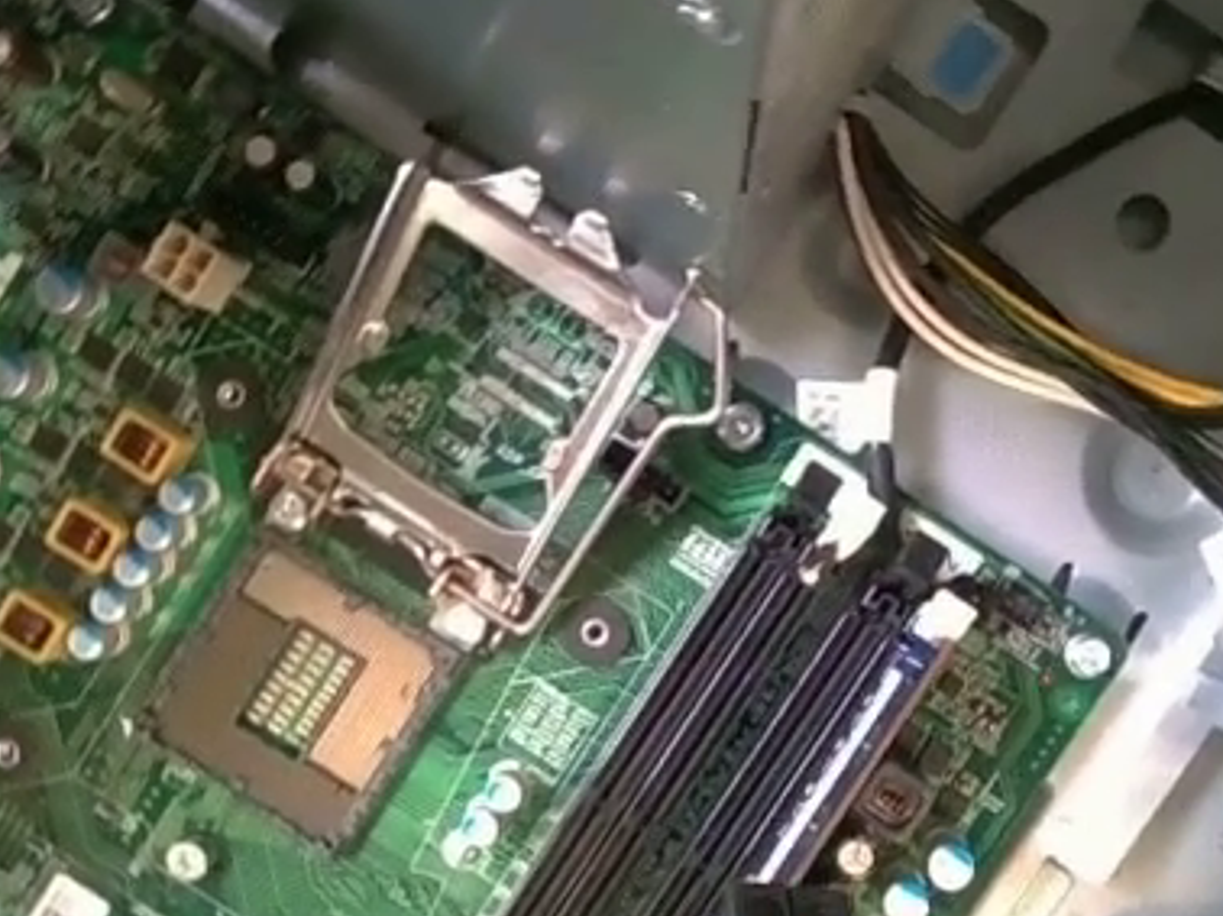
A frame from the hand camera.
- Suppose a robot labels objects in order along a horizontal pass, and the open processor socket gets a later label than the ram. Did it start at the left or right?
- Right
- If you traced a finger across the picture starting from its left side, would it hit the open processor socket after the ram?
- No
